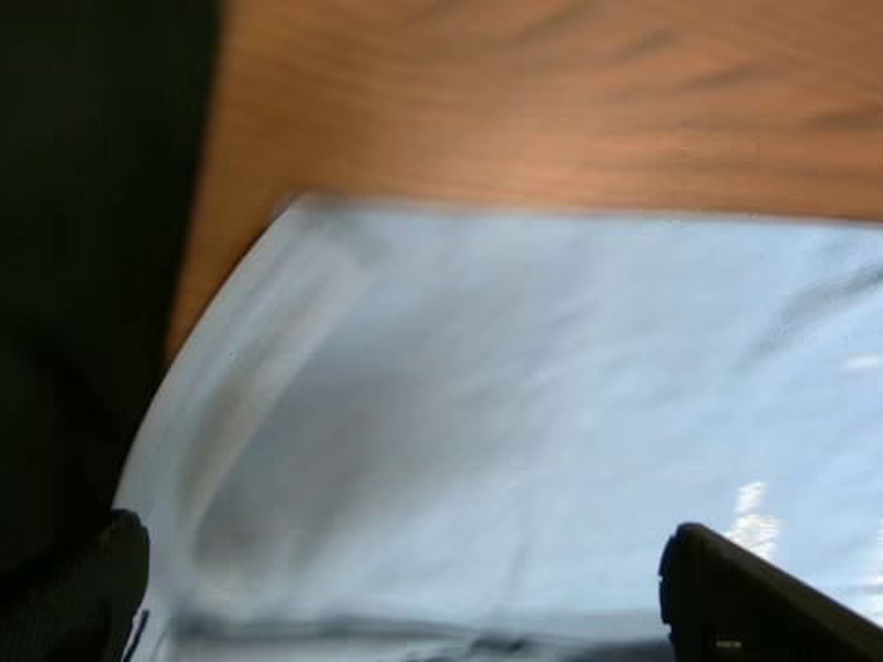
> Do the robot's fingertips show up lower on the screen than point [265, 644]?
no
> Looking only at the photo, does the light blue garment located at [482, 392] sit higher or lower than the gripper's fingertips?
higher
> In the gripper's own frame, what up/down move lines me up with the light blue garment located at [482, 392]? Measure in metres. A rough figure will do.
down: 0.04
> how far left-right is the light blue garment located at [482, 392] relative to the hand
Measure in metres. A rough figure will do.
right: 0.03
